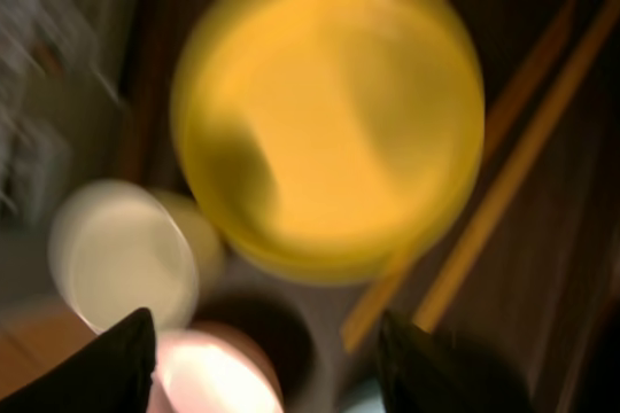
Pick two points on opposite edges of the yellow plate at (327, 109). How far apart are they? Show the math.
Actual size ≈ 19.1 cm
Edges: (177, 142), (481, 142)
Size in the image = 481 - 177 = 304 px
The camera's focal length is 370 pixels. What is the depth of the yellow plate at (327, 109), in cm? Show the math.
Depth = focal length * actual size / size in the image = 370 * 19.1 / 304 = 23.2 cm
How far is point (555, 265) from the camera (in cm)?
22.2
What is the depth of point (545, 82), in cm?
22.0
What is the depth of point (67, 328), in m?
0.30
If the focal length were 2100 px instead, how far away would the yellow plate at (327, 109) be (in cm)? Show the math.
Depth = focal length * actual size / size in the image = 2100 * 19.1 / 304 = 131.9 cm
